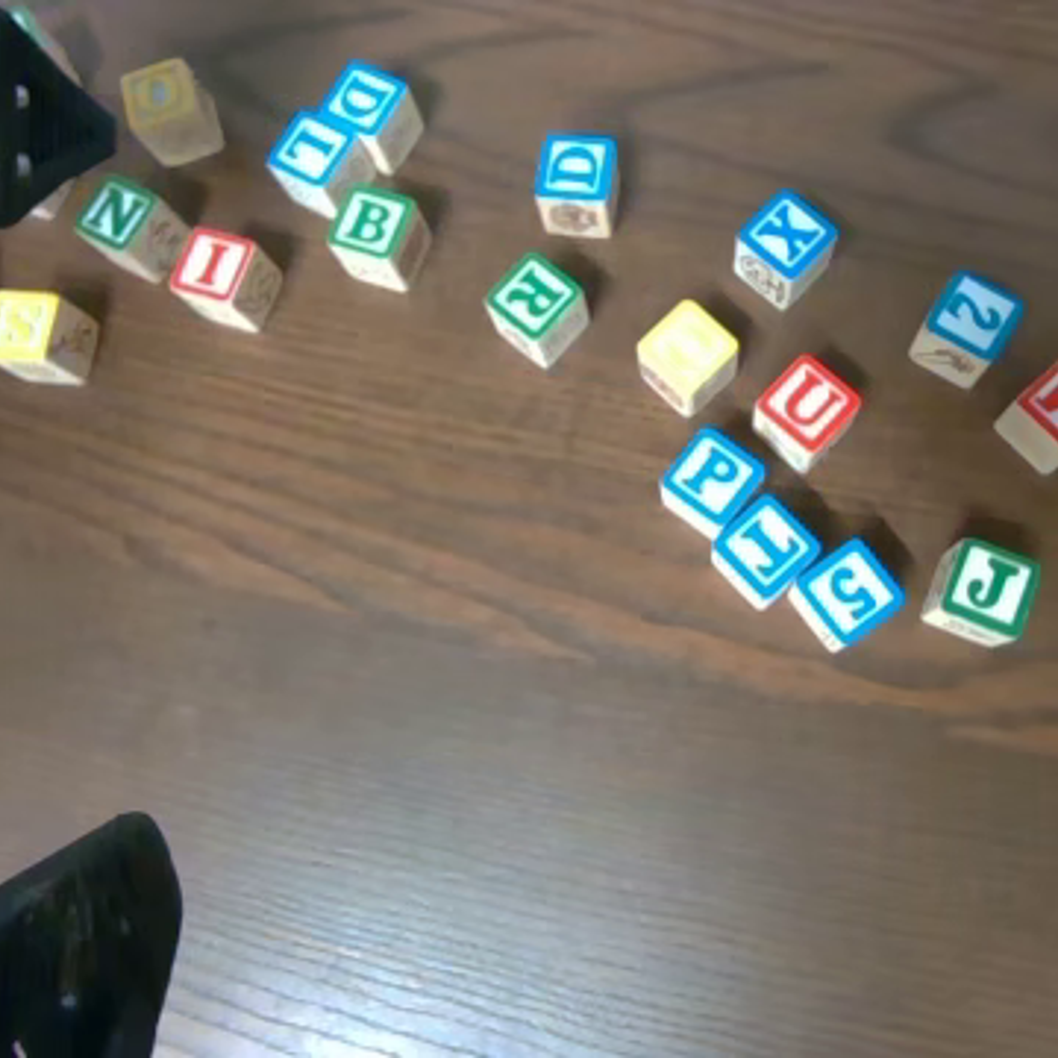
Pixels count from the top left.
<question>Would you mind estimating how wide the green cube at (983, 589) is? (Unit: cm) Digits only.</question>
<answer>3.6</answer>
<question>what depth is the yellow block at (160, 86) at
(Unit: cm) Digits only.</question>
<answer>42.0</answer>
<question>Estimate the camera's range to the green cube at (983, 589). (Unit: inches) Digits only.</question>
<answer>13.7</answer>
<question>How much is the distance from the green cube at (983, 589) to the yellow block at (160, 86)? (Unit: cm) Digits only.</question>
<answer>40.9</answer>
